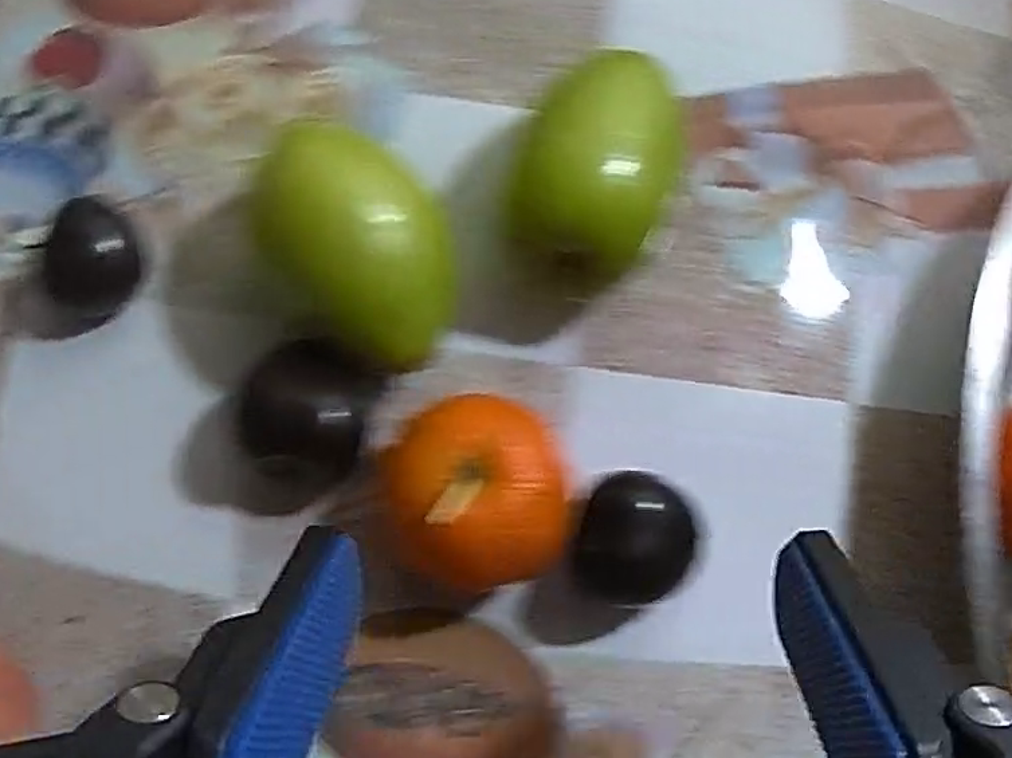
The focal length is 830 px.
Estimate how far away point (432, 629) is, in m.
0.160
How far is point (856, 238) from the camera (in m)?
0.195
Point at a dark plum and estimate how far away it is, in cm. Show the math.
Position in the image: (635, 535)
Edge pixels: (617, 605), (654, 473)
Size in pixels = sqrt((654 - 617)**2 + (605 - 473)**2) = 137 px
Physical size ~ 2.7 cm
Depth = focal length * physical size / size in pixels = 830 * 2.7 / 137 = 16.4 cm
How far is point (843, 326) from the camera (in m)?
0.189
